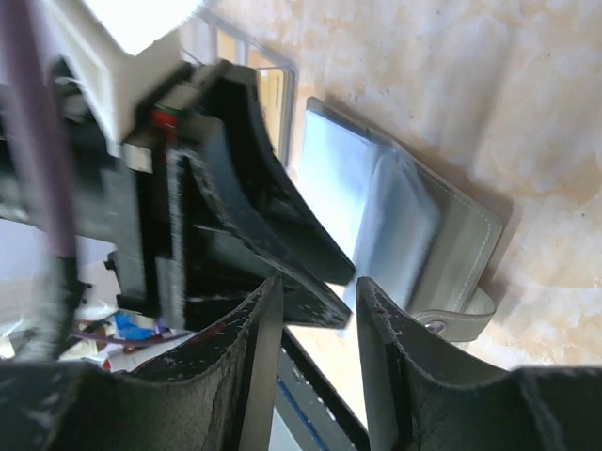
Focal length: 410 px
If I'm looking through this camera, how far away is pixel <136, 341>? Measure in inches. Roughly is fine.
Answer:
42in or so.
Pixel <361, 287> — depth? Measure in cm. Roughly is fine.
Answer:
Somewhere near 13cm.
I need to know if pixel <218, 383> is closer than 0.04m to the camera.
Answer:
no
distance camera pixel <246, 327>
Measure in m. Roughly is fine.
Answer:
0.10m, roughly.
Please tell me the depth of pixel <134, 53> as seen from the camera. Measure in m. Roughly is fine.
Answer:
Approximately 0.12m.
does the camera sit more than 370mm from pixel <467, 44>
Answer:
no
